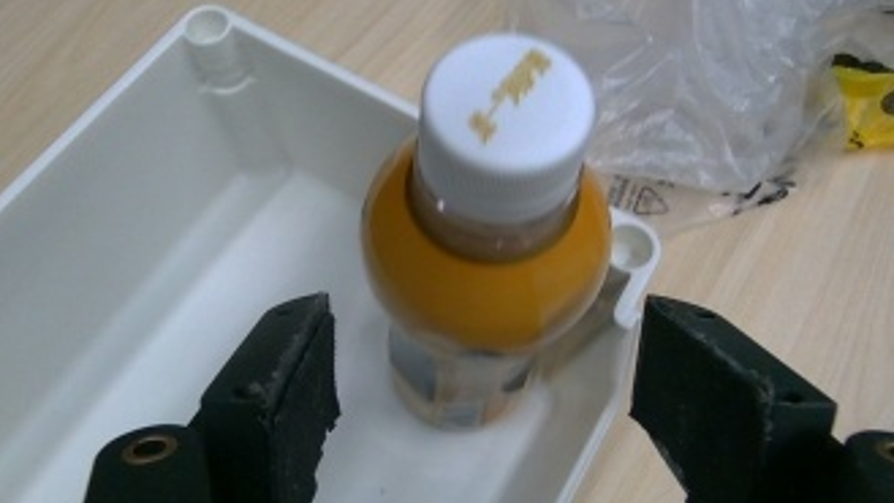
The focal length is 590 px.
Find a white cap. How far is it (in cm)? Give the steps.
Pixel: (509, 99)
Edges: (481, 218), (526, 36)
Span in the image = sqrt((526 - 481)**2 + (218 - 36)**2) = 187 px
Real span ~ 3.2 cm
Depth = focal length * real span / span in the image = 590 * 3.2 / 187 = 10.1 cm
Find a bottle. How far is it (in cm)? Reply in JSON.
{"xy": [485, 207], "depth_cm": 10.2}
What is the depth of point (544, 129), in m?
0.10
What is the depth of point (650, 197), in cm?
28.2
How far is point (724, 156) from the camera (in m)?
0.24
